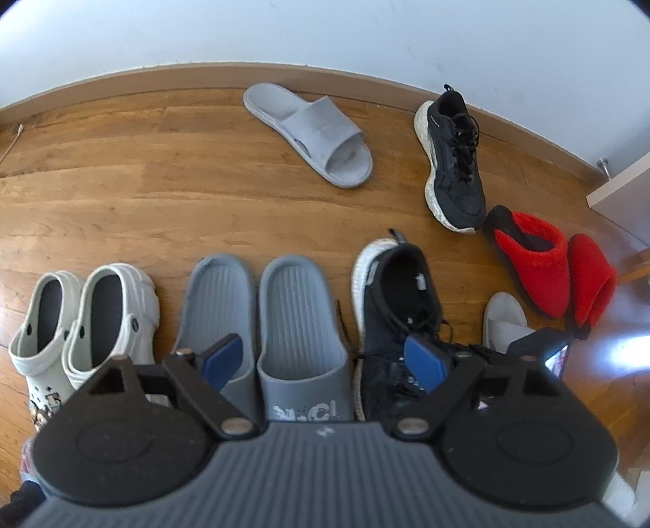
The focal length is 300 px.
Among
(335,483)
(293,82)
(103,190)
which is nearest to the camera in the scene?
(335,483)

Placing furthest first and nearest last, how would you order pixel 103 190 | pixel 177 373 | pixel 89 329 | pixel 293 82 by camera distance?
pixel 293 82
pixel 103 190
pixel 89 329
pixel 177 373

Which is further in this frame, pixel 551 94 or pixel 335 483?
pixel 551 94

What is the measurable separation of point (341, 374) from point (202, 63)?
55.4 cm

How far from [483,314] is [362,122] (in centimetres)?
36.6

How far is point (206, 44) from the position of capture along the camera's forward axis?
411 mm

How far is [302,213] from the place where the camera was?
0.403 metres

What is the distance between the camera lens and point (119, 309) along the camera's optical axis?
0.836 ft

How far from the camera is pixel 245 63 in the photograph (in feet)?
1.434

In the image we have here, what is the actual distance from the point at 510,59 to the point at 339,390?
629 mm

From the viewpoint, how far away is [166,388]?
3.22 inches

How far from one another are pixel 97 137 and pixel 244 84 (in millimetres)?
278

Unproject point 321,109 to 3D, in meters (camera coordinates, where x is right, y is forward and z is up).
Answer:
(-0.011, 0.378, 0.222)

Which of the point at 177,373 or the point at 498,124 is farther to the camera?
the point at 498,124

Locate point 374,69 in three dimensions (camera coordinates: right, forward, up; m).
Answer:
(0.081, 0.467, 0.368)

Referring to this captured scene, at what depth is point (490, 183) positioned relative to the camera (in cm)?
51.0

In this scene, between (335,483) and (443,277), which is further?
(443,277)

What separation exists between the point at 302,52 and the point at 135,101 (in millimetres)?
314

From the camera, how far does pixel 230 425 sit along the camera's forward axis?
0.201ft

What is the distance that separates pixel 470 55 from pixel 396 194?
0.324 metres

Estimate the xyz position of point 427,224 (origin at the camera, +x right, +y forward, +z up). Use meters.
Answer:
(0.147, 0.441, 0.071)

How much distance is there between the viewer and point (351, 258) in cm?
39.9

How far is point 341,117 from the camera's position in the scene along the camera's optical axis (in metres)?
0.396
